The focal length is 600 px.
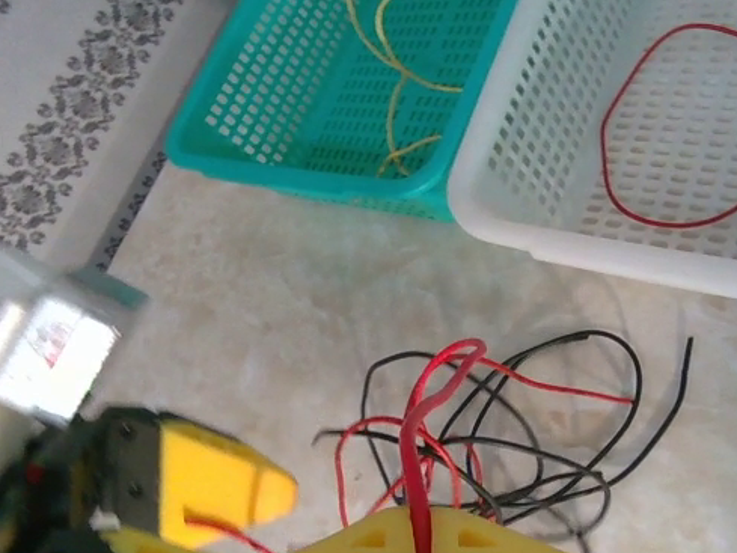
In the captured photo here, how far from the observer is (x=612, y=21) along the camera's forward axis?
0.421 meters

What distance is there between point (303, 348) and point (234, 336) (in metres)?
0.077

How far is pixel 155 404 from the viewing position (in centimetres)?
52.9

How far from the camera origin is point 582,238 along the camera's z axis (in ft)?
0.923

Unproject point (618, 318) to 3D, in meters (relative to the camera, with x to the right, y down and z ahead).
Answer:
(0.157, 0.026, 0.360)

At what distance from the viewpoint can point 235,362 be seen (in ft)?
1.648

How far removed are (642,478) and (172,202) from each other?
0.519m

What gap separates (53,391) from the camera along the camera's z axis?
17.6cm

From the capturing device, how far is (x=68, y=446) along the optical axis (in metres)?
0.206

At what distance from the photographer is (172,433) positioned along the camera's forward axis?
247 millimetres

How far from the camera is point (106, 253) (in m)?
0.723

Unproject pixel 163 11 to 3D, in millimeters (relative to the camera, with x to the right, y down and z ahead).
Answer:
(-237, -307, 726)

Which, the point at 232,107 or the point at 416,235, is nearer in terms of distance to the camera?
the point at 416,235

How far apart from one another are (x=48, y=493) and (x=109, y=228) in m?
0.583

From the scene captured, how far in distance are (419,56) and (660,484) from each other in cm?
40.5

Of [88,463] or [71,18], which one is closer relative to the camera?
[88,463]

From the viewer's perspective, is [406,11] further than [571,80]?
Yes

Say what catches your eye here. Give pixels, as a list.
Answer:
- red cable (421,416)
